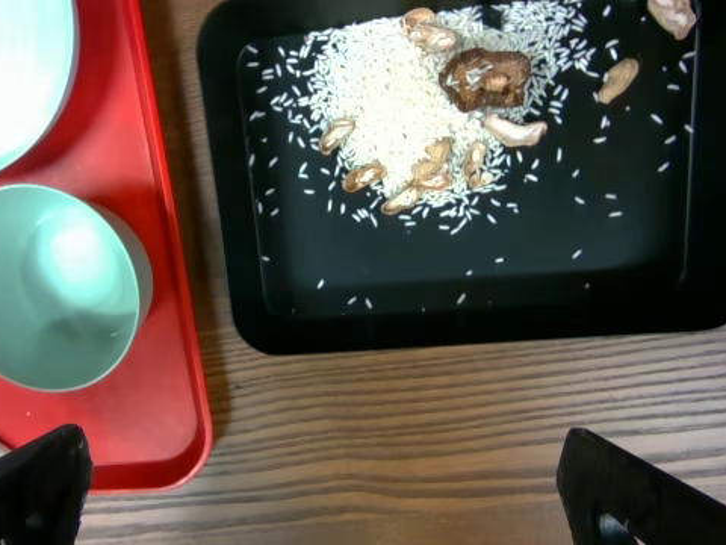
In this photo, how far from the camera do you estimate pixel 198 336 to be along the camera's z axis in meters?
0.31

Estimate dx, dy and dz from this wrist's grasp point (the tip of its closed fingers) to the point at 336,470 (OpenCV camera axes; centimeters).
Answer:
(-1.0, 9.8, 23.4)

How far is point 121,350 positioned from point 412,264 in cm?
17.7

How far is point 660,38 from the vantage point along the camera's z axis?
268 mm

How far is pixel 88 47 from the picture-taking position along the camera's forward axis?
27.4 cm

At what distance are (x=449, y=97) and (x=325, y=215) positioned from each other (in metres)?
0.09

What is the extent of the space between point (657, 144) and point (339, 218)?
0.18m

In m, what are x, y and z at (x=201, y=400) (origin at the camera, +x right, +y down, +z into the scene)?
(-0.103, 0.081, 0.304)

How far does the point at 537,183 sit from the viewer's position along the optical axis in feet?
0.93

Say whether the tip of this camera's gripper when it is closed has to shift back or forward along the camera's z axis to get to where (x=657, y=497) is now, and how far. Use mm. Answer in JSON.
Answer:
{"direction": "back", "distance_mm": 23}

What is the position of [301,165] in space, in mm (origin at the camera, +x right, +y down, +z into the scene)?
(-36, -62, 285)

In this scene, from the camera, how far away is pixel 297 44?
0.892 ft

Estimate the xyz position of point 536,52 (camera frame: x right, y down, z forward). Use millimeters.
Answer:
(92, -118, 270)

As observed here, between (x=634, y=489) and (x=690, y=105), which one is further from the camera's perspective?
(x=690, y=105)

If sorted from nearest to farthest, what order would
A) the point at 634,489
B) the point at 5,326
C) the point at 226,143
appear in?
the point at 634,489
the point at 226,143
the point at 5,326

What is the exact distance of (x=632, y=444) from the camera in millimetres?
320

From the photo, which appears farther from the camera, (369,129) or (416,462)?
(416,462)

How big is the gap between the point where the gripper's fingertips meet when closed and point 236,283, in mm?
194

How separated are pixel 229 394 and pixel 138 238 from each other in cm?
11.7

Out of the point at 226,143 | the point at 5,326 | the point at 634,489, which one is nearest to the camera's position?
the point at 634,489

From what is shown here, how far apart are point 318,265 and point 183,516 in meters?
0.21

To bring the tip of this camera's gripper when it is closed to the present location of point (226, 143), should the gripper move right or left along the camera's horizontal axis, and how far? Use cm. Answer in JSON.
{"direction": "left", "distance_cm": 6.7}

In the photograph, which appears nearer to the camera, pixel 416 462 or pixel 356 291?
pixel 356 291

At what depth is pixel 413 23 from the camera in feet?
0.87

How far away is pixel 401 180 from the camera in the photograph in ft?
0.93

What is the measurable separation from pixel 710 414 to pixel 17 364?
42.1 centimetres

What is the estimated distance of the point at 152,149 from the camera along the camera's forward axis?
28.6 centimetres
